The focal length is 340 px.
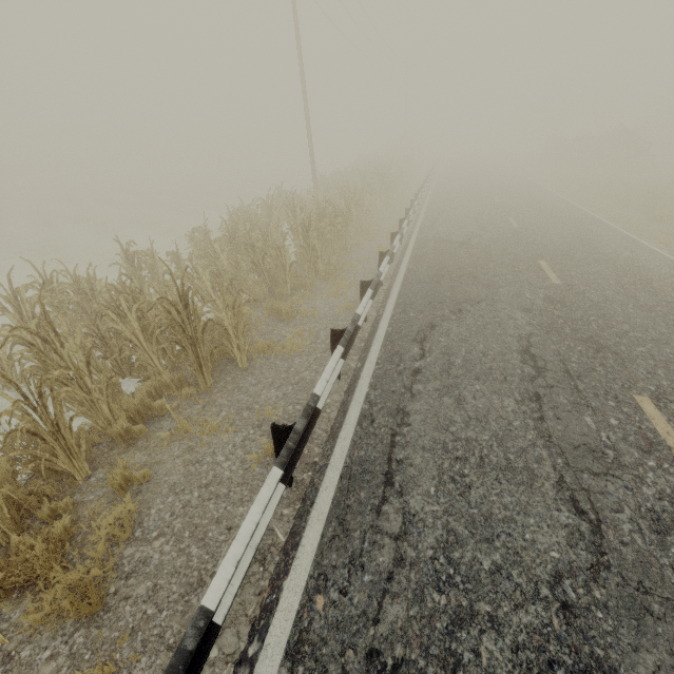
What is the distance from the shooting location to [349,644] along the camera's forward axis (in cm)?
244

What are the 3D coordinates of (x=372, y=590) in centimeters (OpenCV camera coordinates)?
(29, 205, 273)

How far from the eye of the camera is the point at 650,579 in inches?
105

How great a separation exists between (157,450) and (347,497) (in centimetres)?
254

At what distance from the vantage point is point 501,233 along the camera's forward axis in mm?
11917

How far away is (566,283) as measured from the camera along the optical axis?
785cm

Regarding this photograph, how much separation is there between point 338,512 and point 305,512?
339 millimetres

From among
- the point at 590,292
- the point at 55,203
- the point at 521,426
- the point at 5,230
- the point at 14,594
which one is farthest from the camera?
the point at 55,203

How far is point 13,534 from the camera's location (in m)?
3.31

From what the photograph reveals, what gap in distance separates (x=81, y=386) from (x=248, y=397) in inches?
84.3

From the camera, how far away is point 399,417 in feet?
14.4

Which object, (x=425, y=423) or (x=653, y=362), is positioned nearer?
(x=425, y=423)

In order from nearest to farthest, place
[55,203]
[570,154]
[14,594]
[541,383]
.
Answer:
1. [14,594]
2. [541,383]
3. [55,203]
4. [570,154]

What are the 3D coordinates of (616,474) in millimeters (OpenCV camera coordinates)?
(2884, 1416, 3485)

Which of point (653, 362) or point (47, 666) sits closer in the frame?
point (47, 666)

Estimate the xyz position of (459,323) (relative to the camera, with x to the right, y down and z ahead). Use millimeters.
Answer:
(2342, -258, 6455)

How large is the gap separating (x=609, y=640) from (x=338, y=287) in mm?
7225

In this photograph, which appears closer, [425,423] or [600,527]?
[600,527]

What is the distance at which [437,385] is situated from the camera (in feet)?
16.1

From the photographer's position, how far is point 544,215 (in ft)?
46.9

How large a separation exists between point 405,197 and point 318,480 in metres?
20.3

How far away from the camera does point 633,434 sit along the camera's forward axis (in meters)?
3.93
